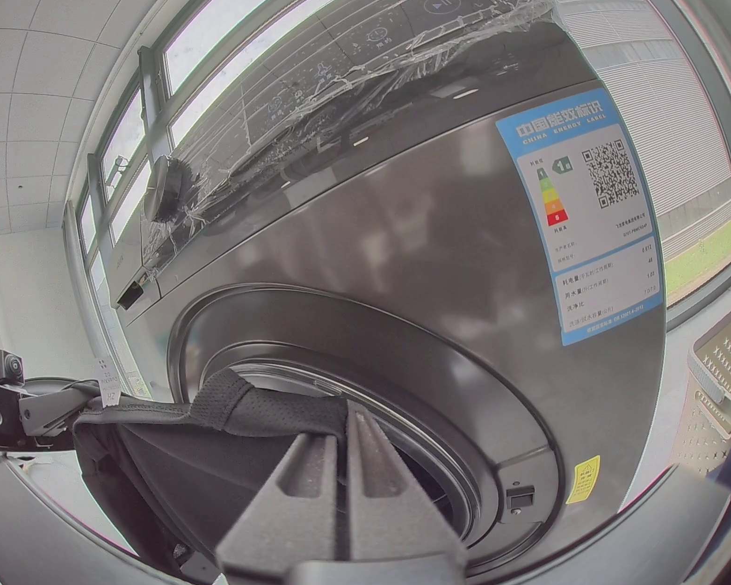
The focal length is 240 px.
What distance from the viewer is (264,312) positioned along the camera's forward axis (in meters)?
0.17

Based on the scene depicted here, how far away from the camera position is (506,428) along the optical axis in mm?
132

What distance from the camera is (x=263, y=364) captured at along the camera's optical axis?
0.605 ft

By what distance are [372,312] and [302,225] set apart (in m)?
0.06

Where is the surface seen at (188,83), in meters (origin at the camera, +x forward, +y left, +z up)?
(0.940, 1.087, 1.323)

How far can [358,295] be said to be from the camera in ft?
0.44

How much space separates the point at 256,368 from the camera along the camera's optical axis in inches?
7.37

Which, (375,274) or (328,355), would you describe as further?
(328,355)

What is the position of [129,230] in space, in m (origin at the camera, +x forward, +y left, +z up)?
(0.208, 0.288, 0.072)

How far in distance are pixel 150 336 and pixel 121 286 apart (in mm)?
81

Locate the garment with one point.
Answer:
(258, 411)

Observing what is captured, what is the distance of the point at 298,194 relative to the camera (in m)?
0.12

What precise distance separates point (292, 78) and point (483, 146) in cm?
11.1

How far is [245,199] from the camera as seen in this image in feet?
0.44

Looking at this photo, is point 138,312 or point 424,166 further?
point 138,312

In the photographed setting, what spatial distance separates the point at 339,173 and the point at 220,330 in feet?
0.57

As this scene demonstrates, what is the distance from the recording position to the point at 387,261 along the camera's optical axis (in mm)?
122

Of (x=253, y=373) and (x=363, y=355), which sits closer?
(x=363, y=355)
